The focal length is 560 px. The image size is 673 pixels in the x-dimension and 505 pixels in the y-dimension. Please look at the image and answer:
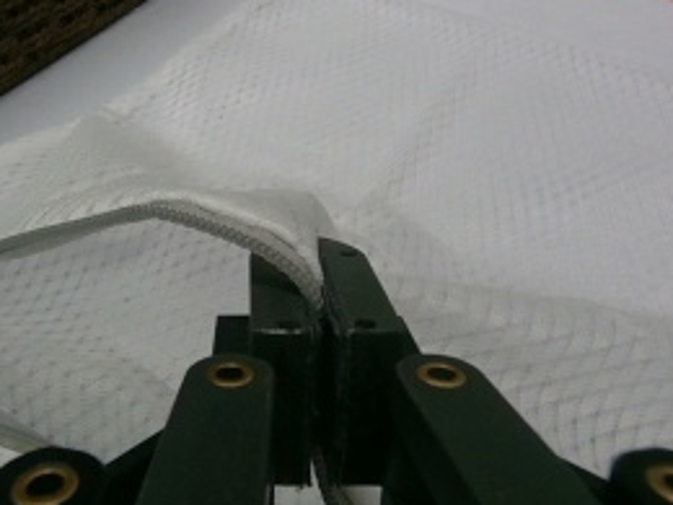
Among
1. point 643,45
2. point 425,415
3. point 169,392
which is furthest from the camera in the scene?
point 643,45

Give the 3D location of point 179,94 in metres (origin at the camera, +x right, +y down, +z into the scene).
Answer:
(-0.077, -0.078, 0.267)

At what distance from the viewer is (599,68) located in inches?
11.75

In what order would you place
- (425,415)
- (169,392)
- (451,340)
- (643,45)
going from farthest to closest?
(643,45) → (451,340) → (169,392) → (425,415)

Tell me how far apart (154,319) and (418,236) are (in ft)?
0.338

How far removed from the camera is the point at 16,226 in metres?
0.205

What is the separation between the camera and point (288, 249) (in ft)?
0.330

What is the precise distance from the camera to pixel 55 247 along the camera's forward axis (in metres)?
0.202

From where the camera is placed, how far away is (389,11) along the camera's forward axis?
326 millimetres

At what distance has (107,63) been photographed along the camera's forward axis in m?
0.282

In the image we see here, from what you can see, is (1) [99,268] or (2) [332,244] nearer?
(2) [332,244]

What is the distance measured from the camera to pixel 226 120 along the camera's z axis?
0.845 ft

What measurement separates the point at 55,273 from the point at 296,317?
0.148 m

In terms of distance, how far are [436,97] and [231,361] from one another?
22.9cm

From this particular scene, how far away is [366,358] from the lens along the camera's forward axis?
0.080m

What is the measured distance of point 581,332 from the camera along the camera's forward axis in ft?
0.651

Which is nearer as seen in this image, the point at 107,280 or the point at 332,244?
the point at 332,244

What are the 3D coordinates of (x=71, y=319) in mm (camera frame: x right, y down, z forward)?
(-93, 24, 185)

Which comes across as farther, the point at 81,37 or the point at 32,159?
the point at 81,37

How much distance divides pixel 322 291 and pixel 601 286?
0.151 m

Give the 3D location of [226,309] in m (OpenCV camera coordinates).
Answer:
(-0.039, 0.020, 0.193)

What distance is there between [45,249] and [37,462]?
6.51 inches

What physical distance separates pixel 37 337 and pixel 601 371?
18.5 cm
